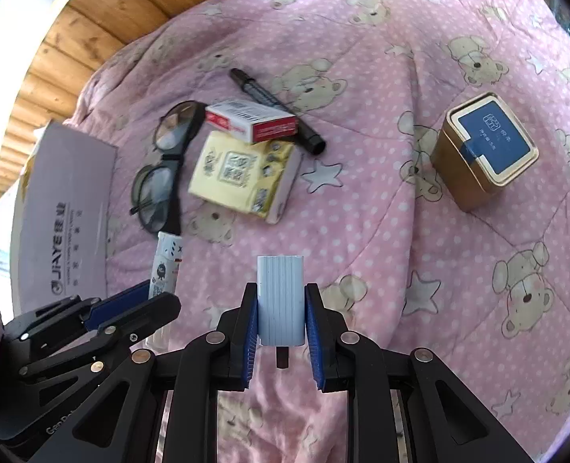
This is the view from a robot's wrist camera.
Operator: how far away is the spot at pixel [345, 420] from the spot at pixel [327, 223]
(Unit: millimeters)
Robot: ~130 mm
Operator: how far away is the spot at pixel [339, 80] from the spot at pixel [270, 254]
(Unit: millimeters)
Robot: ~148 mm
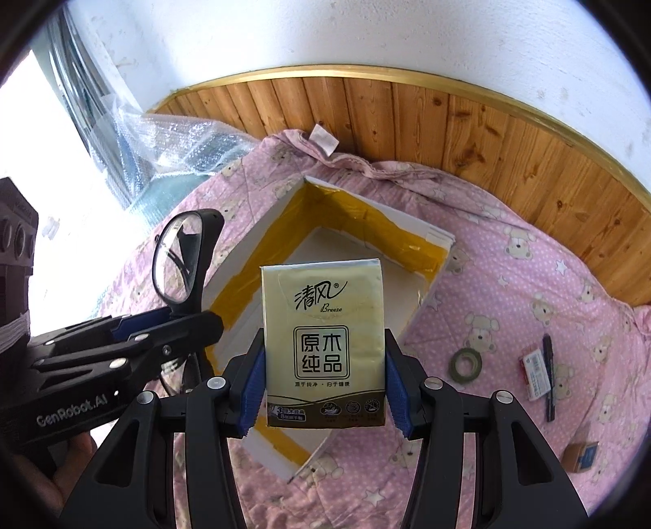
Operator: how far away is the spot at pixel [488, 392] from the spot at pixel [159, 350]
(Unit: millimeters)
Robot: ~365 mm
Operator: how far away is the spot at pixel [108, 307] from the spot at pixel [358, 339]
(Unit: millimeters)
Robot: ~701 mm
